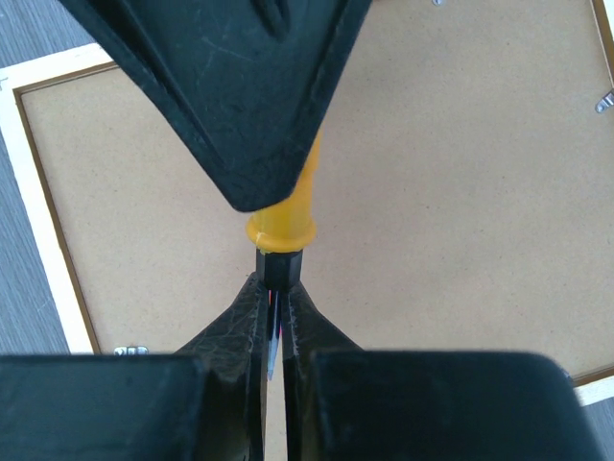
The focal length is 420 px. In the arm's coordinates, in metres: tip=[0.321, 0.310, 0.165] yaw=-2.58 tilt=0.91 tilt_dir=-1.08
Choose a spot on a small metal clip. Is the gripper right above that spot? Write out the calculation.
Small metal clip: pixel (606, 103)
Spot straight below the gripper: (261, 268)
Gap right in the image ~ 0.255 m
Gap up in the image ~ 0.122 m
Image right, in the arm's axes = (cos(yaw), sin(yaw)) = (cos(-2.58), sin(-2.58)) = (-0.846, -0.533)
Image up, in the arm's axes = (-sin(yaw), cos(yaw)) = (0.533, -0.846)
Move = gap right * image right + gap up * image up = 0.255 * (-0.846, -0.533) + 0.122 * (0.533, -0.846) = (-0.151, -0.239) m
New position = tip + move = (0.321, 0.310) + (-0.151, -0.239) = (0.170, 0.071) m
Distance to move = sqrt((-0.151)**2 + (-0.239)**2) = 0.283 m
Lined up (within 0.02 m)? 0.283 >= 0.02, so no
